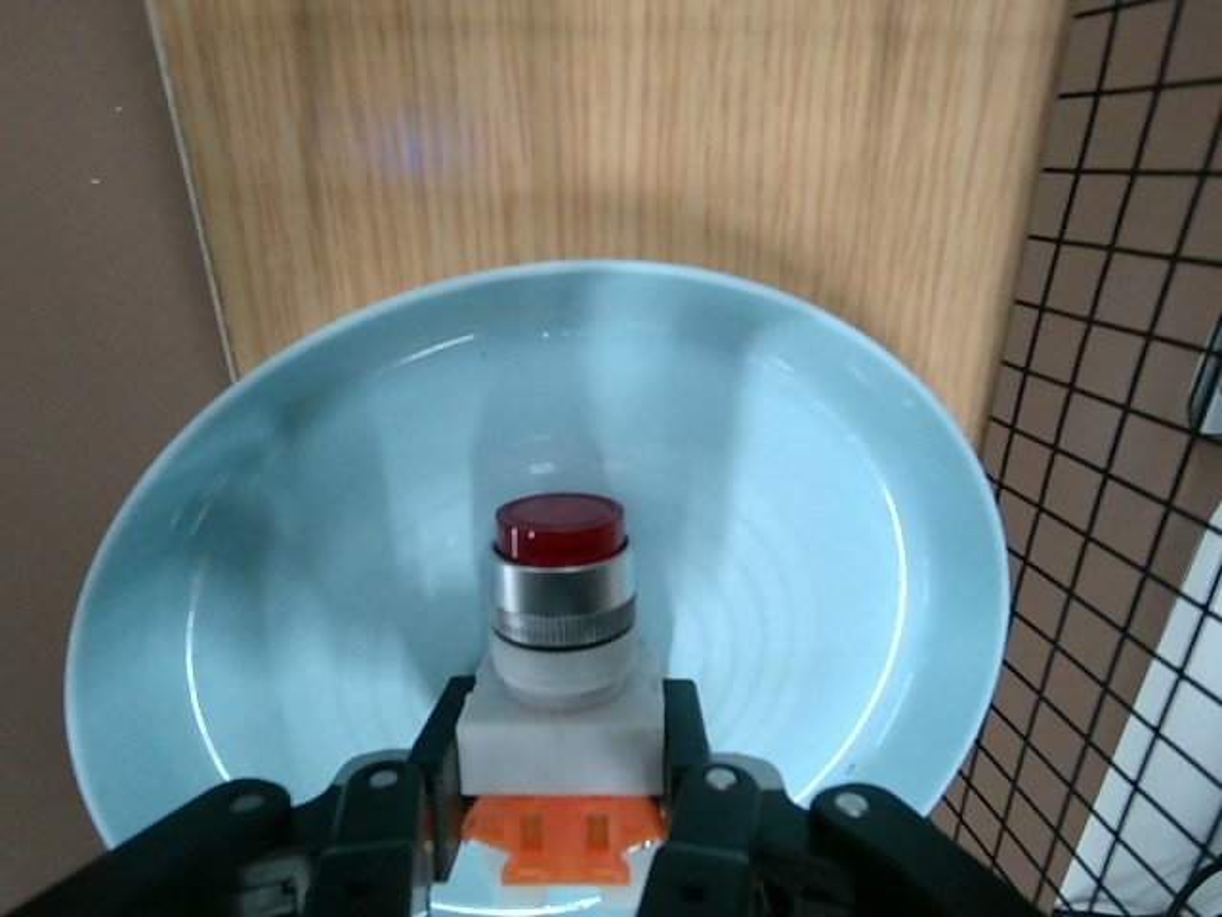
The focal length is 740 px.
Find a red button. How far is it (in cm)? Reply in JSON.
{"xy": [548, 530], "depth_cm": 12.8}
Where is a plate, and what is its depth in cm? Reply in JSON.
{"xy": [281, 606], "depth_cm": 14.7}
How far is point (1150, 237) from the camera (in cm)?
32.8
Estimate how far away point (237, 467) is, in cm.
12.7
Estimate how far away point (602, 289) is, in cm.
12.2
